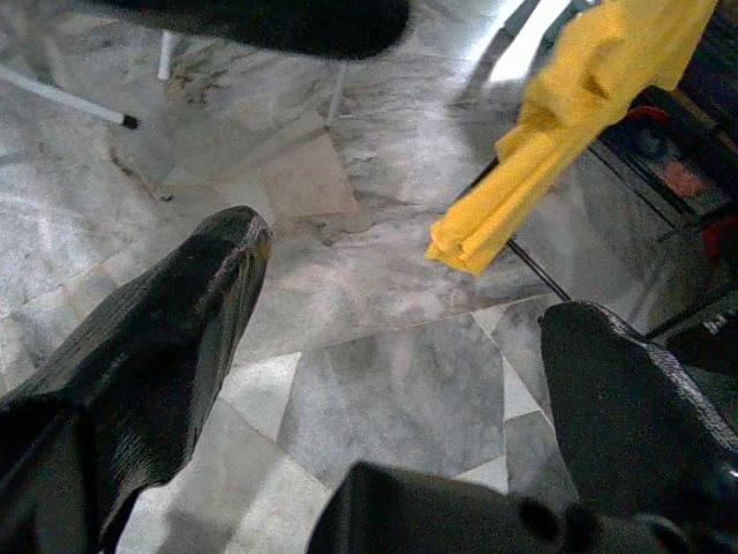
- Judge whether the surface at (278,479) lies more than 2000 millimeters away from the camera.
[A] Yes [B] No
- B
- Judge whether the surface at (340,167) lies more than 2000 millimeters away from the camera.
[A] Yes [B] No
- B
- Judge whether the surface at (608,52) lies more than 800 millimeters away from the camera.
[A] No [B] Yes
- A
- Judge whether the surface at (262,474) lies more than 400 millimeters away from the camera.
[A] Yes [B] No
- A
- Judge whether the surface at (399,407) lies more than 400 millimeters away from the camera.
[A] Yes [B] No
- A
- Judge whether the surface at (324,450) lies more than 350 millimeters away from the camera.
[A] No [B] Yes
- B
